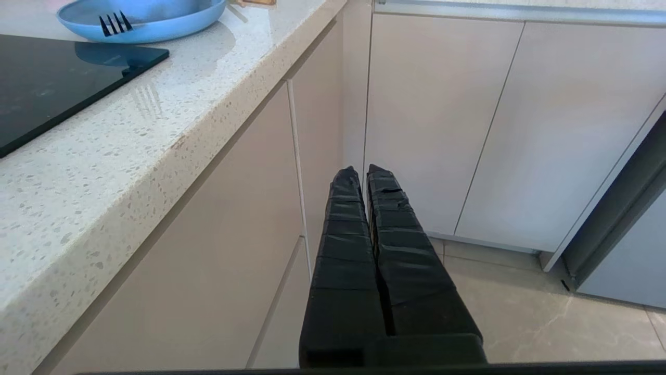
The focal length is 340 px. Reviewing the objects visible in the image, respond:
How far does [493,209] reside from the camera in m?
1.020

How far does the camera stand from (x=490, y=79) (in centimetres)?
77.0

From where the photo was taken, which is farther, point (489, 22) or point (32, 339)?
point (489, 22)

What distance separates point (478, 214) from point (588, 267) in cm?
35.2

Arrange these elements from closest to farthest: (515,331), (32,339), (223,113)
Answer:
(32,339) → (223,113) → (515,331)

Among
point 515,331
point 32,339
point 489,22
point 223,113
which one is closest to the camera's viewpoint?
point 32,339

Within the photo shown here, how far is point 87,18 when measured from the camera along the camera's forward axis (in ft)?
1.335

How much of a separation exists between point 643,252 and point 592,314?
0.819ft

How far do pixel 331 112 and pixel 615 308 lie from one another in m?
1.066

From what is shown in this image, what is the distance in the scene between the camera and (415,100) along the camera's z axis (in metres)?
0.846

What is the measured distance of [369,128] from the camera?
36.76 inches

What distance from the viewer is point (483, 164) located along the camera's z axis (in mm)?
927

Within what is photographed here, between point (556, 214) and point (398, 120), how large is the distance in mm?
550

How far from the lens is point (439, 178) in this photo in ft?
3.254

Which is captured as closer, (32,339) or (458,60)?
(32,339)

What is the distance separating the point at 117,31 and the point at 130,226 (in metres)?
0.288

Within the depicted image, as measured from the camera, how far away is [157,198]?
234 mm

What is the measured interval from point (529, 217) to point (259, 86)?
0.953m

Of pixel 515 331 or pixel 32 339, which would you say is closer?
pixel 32 339

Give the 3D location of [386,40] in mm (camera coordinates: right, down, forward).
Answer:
(123, -347, 763)

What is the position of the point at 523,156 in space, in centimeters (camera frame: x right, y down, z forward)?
(50.2, -9.7, 87.9)

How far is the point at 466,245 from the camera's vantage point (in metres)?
1.201

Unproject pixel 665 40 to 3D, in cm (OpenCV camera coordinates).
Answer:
(64.6, -29.6, 65.0)
